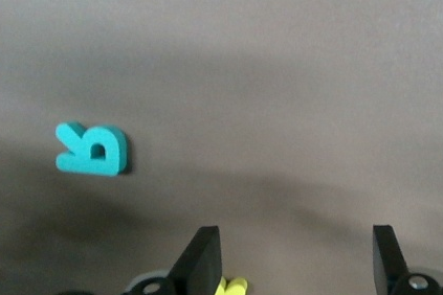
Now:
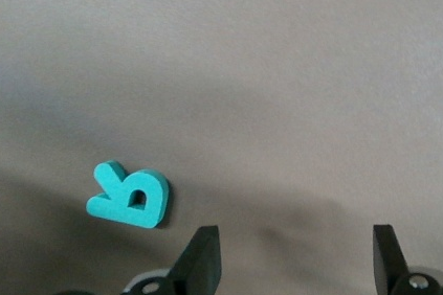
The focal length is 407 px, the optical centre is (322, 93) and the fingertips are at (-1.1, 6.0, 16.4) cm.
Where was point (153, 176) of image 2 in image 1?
[108, 130]
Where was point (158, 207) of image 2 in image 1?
[117, 157]
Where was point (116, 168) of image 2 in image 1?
[75, 127]
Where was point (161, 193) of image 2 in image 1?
[118, 144]
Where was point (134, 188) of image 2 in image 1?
[93, 142]
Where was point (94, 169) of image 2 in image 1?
[56, 129]
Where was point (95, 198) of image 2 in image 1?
[61, 155]
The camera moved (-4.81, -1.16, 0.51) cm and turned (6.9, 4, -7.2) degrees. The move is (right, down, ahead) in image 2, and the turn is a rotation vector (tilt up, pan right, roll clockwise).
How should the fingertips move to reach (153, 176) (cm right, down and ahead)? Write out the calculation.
Same point in image 1: (108, 130)
Lens distortion: small
Without the rotation = (108, 130) rotated by (-6.9, -4, 7.2) degrees = (60, 152)
Shift in x = 60 - 153 = -93 px
Pixels from centre = 60 - 322 = -262 px
Depth = (focal length * move right - pixels from centre * move ahead) / shift = (407 * (-4.81) - (-262) * 0.51) / (-93) = (-1957.67 - (-133.62)) / (-93) = -1824.05 / (-93) = 19.6 cm
Right of the camera = (x - centre x) * depth / focal length = (153 - 322) * 19.6 / 407 = -8.1 cm
Down from the camera = (y - centre y) * depth / focal length = (176 - 93) * 19.6 / 407 = 4.0 cm
Offset = (right, down, depth) - fingertips = (-8.1, 4.0, 19.6) - (-1.1, 6.0, 16.4) = (-7.0, -2.0, 3.2) cm
Would closing now pinch that exact spot? no
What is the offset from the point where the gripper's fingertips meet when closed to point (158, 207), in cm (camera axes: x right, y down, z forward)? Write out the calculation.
Same point in image 1: (117, 157)
Lens distortion: small
Without the rotation = (117, 157) rotated by (-6.9, -4, 7.2) degrees = (65, 182)
Shift in x = 65 - 158 = -93 px
Pixels from centre = 65 - 322 = -257 px
Depth = (focal length * move right - pixels from centre * move ahead) / shift = (407 * (-4.81) - (-257) * 0.51) / (-93) = (-1957.67 - (-131.07)) / (-93) = -1826.6 / (-93) = 19.6 cm
Right of the camera = (x - centre x) * depth / focal length = (158 - 322) * 19.6 / 407 = -7.9 cm
Down from the camera = (y - centre y) * depth / focal length = (207 - 93) * 19.6 / 407 = 5.5 cm
Offset = (right, down, depth) - fingertips = (-7.9, 5.5, 19.6) - (-1.1, 6.0, 16.4) = (-6.8, -0.5, 3.2) cm
Would closing now pinch that exact spot? no
